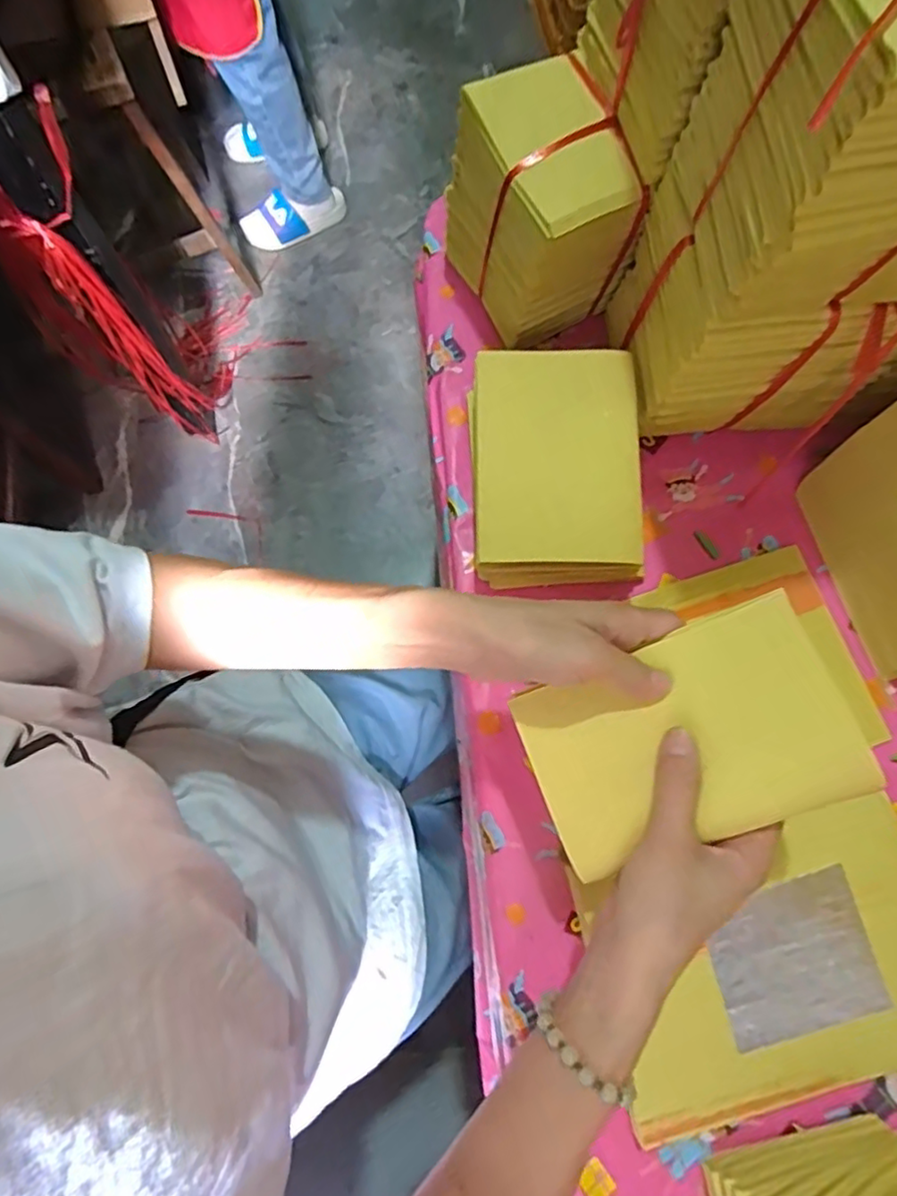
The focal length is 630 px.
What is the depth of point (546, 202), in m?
0.425
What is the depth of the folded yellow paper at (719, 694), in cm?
33.8
